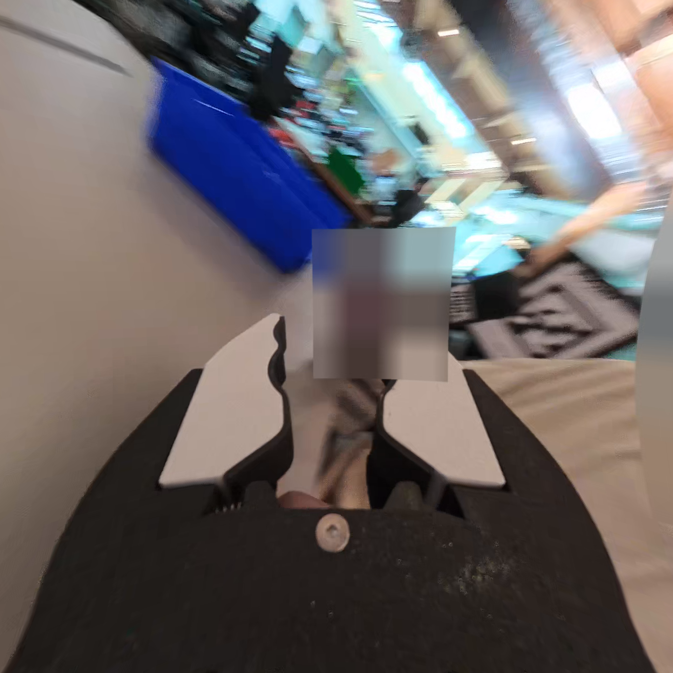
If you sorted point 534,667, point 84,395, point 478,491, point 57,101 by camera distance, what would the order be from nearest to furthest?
point 534,667
point 478,491
point 84,395
point 57,101

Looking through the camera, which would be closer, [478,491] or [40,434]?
[478,491]

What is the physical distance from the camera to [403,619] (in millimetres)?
40

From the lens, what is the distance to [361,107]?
4.451 metres

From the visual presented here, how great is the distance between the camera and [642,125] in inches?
108.00

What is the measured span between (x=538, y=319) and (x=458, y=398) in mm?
726

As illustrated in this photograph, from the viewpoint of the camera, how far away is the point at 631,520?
24.3 cm

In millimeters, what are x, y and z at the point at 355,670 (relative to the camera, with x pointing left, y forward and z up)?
(-2, 36, -43)

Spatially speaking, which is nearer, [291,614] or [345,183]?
[291,614]

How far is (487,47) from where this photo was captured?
3.021 meters

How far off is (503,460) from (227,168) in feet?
1.507

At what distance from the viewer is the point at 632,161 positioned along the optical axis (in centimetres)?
284.0

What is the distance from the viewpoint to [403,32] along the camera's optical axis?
398.8 cm

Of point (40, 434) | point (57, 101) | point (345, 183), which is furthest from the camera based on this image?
point (345, 183)

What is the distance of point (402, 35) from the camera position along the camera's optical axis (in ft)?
13.162

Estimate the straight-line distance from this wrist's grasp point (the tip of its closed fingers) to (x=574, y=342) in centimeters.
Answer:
68.1

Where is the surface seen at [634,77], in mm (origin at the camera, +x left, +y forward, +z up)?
(-2845, 2691, 2464)

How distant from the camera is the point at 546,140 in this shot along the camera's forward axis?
10.839 feet

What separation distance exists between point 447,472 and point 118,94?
0.659 metres

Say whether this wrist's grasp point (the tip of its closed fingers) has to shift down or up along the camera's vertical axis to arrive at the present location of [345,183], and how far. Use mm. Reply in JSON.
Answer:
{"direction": "up", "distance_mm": 881}

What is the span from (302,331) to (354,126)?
5248 millimetres

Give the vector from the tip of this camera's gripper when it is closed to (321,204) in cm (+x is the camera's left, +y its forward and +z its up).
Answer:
(2.9, 43.4, 26.1)

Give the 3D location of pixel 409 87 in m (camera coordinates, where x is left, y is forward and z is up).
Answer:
(-1.103, 4.262, 3.759)

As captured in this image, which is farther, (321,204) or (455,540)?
(321,204)

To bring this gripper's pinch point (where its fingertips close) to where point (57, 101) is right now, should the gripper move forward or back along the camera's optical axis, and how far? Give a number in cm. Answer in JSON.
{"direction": "forward", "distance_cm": 18.4}

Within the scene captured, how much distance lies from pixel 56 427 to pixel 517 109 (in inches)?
184.41

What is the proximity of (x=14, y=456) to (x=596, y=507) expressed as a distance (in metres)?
0.434
